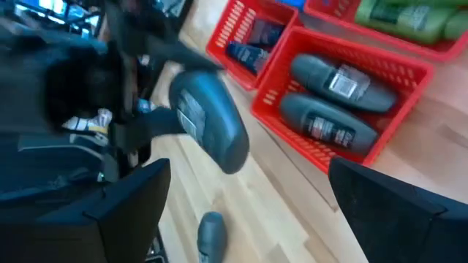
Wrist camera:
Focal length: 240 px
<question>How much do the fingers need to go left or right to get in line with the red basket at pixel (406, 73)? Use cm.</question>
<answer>Right 13.2 centimeters.</answer>
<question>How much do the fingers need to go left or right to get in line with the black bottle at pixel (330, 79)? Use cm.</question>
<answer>Right 8.9 centimeters.</answer>
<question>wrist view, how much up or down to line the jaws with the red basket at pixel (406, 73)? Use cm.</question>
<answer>Up 3.2 centimeters.</answer>
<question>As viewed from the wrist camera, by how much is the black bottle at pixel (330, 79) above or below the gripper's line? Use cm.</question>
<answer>Up 2.0 centimeters.</answer>
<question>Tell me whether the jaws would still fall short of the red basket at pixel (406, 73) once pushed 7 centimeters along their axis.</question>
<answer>Yes.</answer>
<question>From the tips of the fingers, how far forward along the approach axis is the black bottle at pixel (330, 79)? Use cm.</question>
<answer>15.0 centimeters.</answer>
